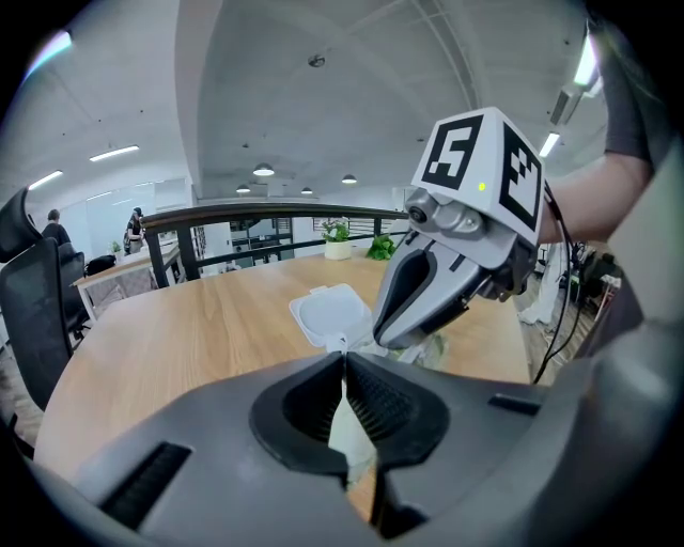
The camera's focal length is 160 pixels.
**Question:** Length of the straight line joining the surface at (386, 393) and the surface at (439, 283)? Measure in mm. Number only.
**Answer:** 79

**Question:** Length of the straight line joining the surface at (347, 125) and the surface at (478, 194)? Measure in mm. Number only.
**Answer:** 4729

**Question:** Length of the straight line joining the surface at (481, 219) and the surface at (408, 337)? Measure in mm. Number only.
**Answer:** 101

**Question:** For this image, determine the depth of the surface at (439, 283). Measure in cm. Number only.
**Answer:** 10.3

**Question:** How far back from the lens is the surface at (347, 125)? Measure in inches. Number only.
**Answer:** 124.2

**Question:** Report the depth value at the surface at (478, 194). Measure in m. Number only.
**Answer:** 0.067

